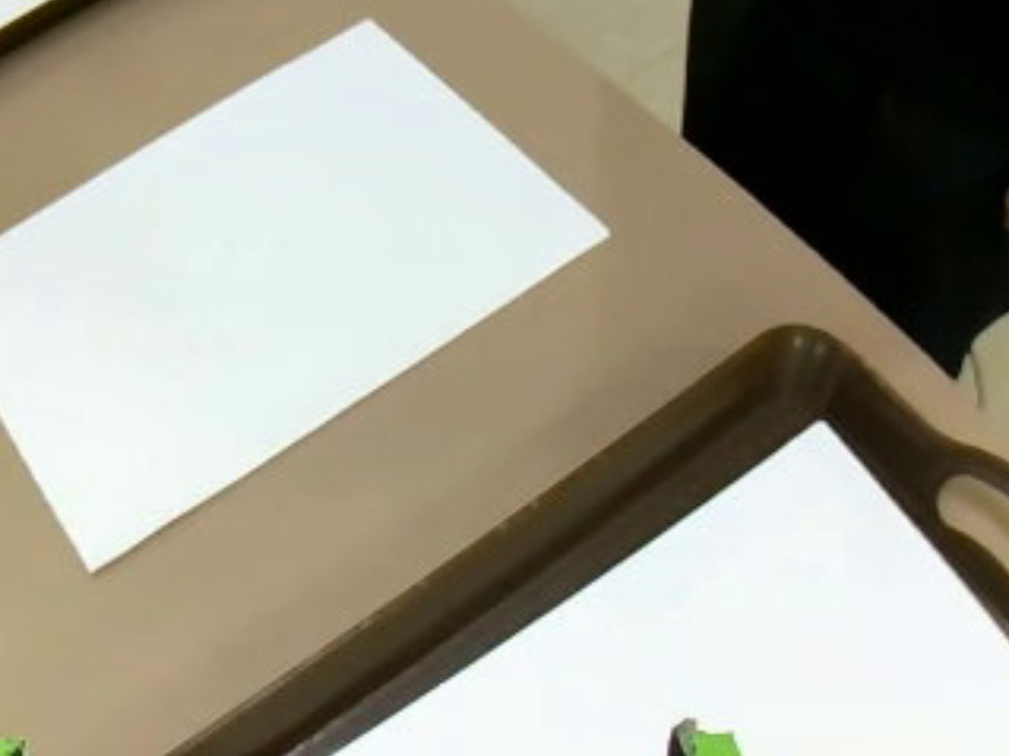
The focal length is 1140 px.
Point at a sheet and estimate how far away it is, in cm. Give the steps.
Pixel: (181, 317)
Edges: (7, 429), (484, 125)
Span in the image = sqrt((484 - 7)^2 + (429 - 125)^2) = 566 px
Actual span ≈ 29.2 cm
Distance from the camera = focal length * actual span / span in the image = 1140 * 29.2 / 566 = 58.8 cm
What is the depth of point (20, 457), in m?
0.533
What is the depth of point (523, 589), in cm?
45.9
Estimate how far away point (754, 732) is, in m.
0.418
